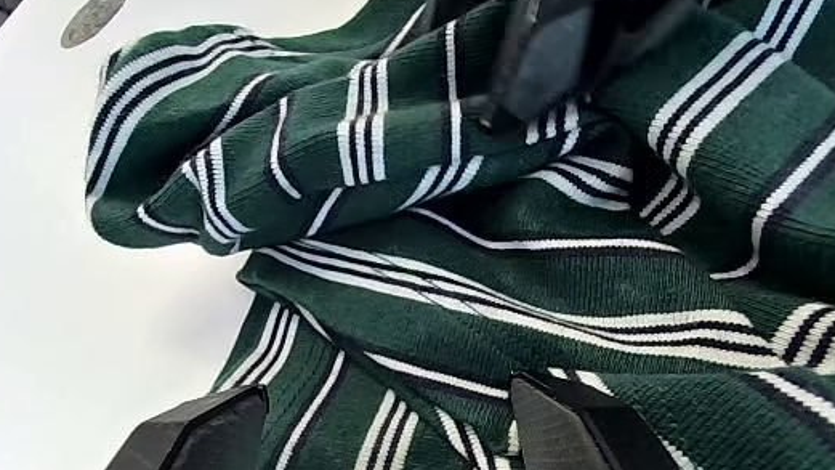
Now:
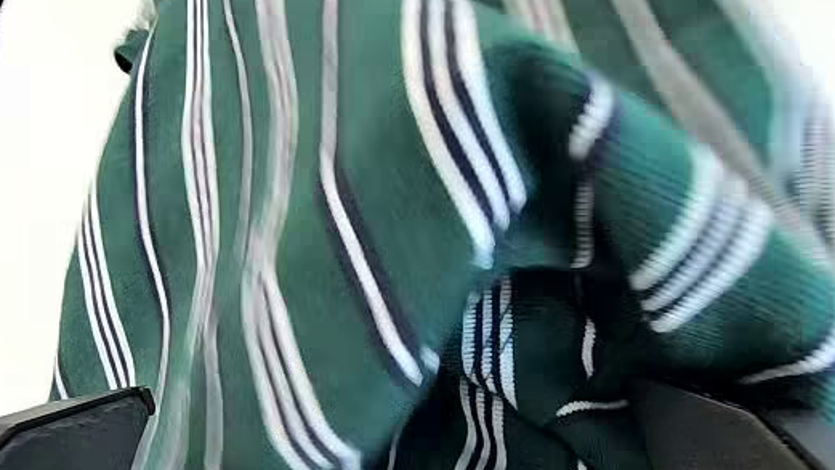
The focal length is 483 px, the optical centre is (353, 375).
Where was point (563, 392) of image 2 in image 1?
moved
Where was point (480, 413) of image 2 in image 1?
moved
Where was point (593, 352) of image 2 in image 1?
moved
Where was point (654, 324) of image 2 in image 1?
moved
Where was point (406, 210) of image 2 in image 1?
moved
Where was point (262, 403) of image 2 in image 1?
moved
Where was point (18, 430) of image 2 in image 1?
on the gripper
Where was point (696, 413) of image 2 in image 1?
on the gripper
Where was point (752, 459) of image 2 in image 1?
on the gripper
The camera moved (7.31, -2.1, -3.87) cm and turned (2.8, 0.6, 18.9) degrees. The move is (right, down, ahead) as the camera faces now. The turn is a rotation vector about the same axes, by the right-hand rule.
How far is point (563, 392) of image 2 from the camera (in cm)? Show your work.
Same point in image 1: it moved, so can't triangulate
Depth ≈ 9.3 cm
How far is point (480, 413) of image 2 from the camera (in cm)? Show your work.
Same point in image 1: it moved, so can't triangulate
Depth ≈ 9.9 cm
